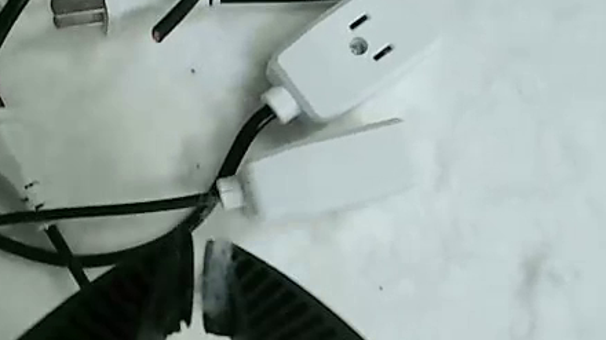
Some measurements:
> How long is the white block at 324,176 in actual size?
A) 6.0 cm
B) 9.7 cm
A
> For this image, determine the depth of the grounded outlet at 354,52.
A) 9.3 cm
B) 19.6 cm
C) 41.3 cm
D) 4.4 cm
B
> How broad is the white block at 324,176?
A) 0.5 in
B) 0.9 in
B
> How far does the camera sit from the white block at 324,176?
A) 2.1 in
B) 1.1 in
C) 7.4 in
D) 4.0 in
C
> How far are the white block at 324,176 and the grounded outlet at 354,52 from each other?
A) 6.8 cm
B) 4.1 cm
B
